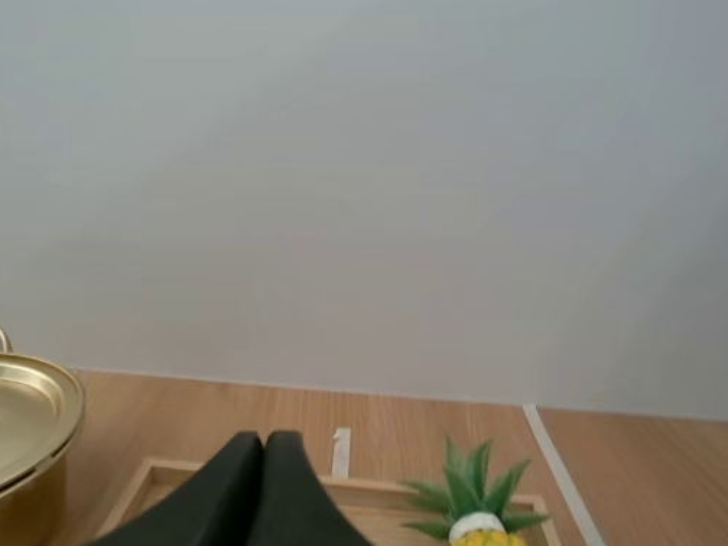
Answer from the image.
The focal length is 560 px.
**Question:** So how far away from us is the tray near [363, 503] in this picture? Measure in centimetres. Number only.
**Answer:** 35.1

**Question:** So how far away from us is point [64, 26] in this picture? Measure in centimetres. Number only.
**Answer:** 40.2

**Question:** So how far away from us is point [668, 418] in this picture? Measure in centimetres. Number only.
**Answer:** 50.6

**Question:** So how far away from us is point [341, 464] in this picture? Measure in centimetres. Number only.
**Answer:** 40.6

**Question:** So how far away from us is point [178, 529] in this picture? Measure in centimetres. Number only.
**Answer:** 6.7

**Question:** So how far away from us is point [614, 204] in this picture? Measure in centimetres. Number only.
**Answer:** 44.5

